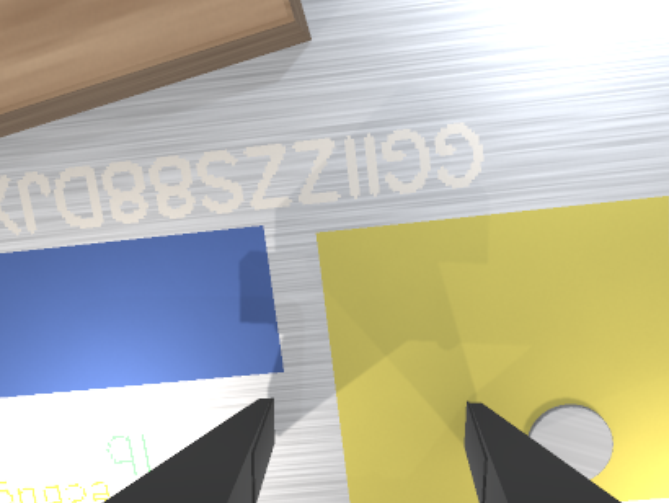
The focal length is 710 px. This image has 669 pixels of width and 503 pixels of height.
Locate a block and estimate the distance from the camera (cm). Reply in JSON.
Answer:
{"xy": [69, 18], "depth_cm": 13.2}

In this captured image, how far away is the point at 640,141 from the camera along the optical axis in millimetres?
152

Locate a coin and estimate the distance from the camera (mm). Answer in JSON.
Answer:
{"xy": [575, 438], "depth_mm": 161}

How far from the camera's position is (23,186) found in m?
0.166

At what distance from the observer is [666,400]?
160 millimetres

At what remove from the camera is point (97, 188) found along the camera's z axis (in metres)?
0.164

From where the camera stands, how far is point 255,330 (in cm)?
16.6

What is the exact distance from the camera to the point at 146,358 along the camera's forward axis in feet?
0.557

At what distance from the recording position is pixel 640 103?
0.150 meters

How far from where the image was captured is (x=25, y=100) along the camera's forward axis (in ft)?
0.442

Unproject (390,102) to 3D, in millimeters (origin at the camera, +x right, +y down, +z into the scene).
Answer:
(12, -32, 155)

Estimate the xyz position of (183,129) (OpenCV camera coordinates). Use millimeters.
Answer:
(-33, -27, 160)
